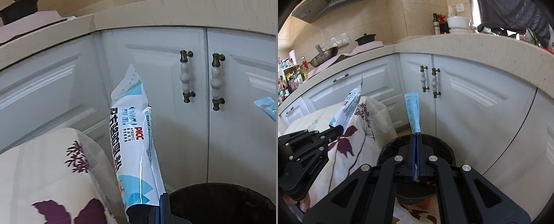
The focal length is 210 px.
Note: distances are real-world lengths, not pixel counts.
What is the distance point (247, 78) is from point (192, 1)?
171mm

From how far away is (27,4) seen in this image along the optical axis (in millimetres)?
687

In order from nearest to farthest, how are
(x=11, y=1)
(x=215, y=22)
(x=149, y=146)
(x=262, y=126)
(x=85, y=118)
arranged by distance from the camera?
(x=149, y=146)
(x=215, y=22)
(x=262, y=126)
(x=85, y=118)
(x=11, y=1)

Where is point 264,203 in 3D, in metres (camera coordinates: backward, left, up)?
(-0.326, -0.243, -0.169)

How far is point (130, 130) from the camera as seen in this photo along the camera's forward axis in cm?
14.1

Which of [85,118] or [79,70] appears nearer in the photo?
[79,70]

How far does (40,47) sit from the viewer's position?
1.781 feet

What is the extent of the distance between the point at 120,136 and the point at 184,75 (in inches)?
12.51

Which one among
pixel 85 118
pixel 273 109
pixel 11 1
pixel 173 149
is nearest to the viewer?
pixel 273 109

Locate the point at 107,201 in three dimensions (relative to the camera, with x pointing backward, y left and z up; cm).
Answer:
(-41.8, 6.7, -18.5)

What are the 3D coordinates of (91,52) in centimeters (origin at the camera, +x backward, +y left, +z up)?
(-66.6, 15.3, 19.6)

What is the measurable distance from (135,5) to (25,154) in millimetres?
383

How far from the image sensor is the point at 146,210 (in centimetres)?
9.8

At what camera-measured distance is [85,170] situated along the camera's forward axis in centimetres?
24.5

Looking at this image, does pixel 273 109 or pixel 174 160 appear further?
pixel 174 160

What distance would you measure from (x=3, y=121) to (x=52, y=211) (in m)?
0.46

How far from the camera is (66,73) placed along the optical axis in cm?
63.5

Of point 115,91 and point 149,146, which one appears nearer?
point 149,146

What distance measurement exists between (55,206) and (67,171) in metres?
0.06

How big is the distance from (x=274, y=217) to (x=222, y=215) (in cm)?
12.5

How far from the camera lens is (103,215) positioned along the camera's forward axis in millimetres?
185

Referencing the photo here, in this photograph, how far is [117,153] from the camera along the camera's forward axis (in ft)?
0.43

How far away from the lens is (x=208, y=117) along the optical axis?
0.46 m
